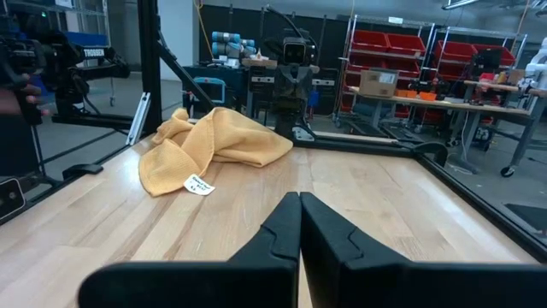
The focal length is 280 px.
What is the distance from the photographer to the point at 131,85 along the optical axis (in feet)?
12.785

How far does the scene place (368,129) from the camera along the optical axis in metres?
2.435

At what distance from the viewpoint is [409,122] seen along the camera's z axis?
399.2 centimetres

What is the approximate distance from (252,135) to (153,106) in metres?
0.298

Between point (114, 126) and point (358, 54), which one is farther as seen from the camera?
point (358, 54)

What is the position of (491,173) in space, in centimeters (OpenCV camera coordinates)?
(242.5, 18.9, 307.7)

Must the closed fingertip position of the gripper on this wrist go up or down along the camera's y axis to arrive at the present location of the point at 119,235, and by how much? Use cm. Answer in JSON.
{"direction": "down", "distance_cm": 8.2}

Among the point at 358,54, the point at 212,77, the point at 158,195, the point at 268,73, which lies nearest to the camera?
the point at 158,195

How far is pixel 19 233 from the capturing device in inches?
13.23

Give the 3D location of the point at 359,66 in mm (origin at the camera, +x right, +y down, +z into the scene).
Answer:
(1146, -1222, 3765)

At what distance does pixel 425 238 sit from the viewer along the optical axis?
407 mm

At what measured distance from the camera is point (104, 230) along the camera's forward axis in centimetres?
35.6

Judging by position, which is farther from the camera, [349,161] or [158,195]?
[349,161]

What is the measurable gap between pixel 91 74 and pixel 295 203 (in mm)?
809

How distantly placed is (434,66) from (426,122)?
79.4 centimetres

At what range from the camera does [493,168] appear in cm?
322.7

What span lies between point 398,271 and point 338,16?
4302 millimetres

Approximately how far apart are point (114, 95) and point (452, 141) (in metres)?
4.461

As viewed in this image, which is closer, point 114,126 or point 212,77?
point 114,126

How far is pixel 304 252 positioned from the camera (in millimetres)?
90

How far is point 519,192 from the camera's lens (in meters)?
2.657

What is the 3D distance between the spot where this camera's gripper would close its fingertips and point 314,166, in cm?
52.1

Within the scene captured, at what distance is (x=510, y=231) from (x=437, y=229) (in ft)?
0.372

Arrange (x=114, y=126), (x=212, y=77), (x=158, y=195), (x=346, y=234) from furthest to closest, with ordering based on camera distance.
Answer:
(x=212, y=77) > (x=114, y=126) > (x=158, y=195) > (x=346, y=234)

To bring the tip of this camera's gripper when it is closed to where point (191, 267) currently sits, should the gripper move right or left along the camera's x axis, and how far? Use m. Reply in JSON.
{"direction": "left", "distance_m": 0.021}

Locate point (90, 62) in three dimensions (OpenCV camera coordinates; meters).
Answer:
(-0.477, -0.241, 0.711)

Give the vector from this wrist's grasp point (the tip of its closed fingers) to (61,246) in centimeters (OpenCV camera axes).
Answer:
(-26.0, 8.7, 21.3)
